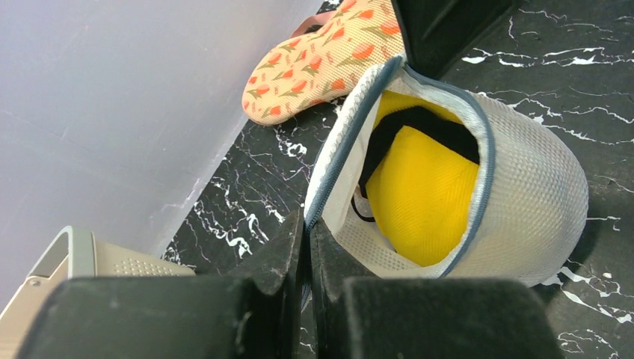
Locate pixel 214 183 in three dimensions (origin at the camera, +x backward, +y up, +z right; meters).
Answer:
(-0.609, -0.002, -0.181)

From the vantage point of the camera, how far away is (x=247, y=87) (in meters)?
0.576

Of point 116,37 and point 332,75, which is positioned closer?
point 332,75

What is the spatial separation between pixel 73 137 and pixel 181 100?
17.7 cm

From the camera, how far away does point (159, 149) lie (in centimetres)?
58.4

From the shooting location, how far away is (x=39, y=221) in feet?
1.707

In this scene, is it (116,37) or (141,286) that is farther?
(116,37)

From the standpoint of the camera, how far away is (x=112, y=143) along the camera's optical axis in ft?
1.766

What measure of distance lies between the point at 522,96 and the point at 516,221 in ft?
0.656

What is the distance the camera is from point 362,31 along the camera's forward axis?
1.388 feet

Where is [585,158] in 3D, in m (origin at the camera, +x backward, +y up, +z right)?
(-0.260, 0.019, 0.224)

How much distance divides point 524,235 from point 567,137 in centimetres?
15.5

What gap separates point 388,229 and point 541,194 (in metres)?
0.085

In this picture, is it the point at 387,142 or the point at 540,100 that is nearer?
the point at 387,142

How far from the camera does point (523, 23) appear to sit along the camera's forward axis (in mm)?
341

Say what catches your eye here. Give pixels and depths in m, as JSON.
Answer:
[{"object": "bra", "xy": [422, 194], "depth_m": 0.182}, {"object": "bag", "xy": [531, 188], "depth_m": 0.171}]

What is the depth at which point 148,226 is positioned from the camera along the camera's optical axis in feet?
2.047

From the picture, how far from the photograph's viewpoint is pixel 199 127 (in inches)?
23.97
